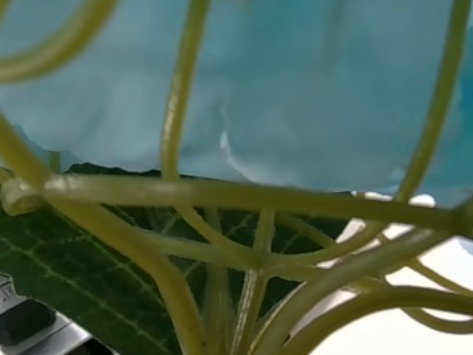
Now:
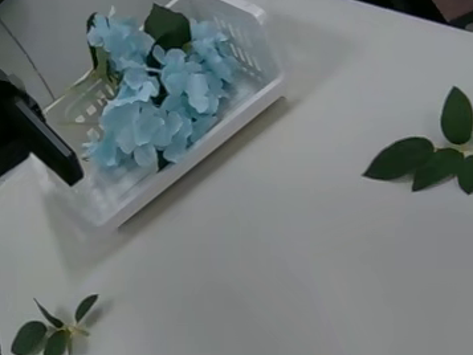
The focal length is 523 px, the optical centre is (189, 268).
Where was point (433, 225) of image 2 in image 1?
out of view
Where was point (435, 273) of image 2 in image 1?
out of view
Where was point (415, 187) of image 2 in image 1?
out of view
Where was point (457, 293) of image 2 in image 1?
out of view
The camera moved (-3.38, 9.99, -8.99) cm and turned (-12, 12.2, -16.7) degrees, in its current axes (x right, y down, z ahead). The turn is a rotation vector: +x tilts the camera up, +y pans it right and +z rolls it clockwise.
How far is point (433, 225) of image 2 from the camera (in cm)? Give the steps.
Same point in image 1: out of view, so can't triangulate
Estimated depth ~ 49.1 cm
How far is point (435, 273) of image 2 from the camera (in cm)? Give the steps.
Same point in image 1: out of view, so can't triangulate
Estimated depth ~ 46.3 cm
